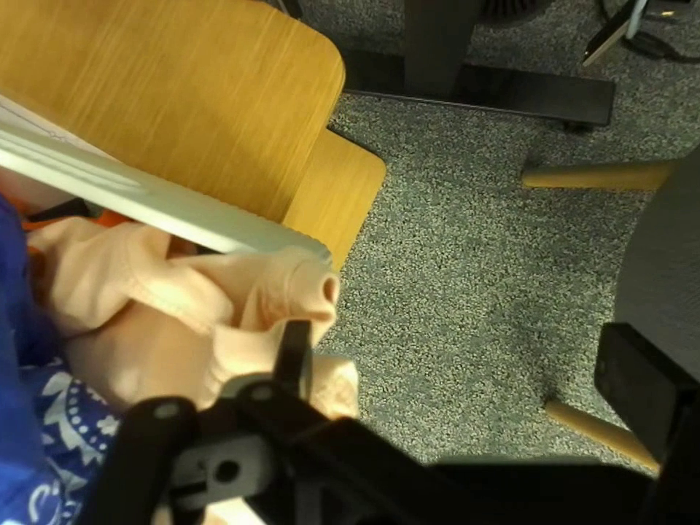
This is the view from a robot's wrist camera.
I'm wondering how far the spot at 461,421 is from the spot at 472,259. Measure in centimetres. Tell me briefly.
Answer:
Looks like 30.7 centimetres.
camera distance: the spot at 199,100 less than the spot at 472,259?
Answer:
yes
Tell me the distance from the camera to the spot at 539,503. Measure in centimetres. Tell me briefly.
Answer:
That's 8.5 centimetres.
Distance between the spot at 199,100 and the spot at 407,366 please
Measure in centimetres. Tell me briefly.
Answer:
76.6 centimetres
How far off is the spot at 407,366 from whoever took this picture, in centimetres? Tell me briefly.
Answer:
Roughly 101.1 centimetres from the viewpoint.
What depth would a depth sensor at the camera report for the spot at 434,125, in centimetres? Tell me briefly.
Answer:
Looks like 97.6 centimetres.
